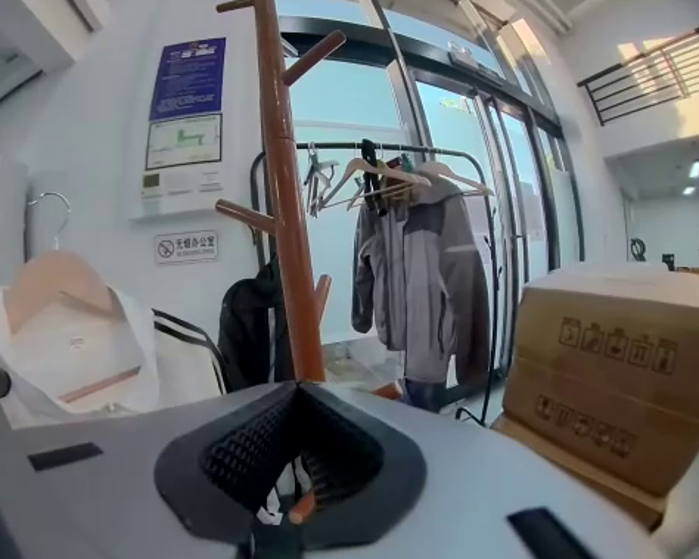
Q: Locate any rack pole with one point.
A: <285, 182>
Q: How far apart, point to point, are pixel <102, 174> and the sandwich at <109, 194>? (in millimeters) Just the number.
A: Not in frame
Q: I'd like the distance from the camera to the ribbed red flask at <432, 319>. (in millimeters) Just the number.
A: Not visible
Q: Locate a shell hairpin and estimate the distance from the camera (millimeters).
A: Not visible
